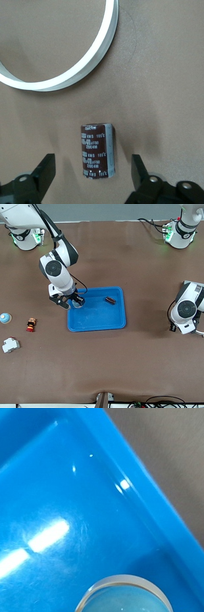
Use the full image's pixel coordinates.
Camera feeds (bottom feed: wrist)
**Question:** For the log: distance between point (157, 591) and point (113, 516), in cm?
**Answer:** 6.9

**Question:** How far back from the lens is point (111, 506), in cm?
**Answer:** 19.2

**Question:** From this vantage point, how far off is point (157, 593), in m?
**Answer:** 0.140

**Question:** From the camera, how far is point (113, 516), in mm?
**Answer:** 192

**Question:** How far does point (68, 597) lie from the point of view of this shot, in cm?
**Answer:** 20.7

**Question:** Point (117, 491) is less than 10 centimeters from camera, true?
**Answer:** no

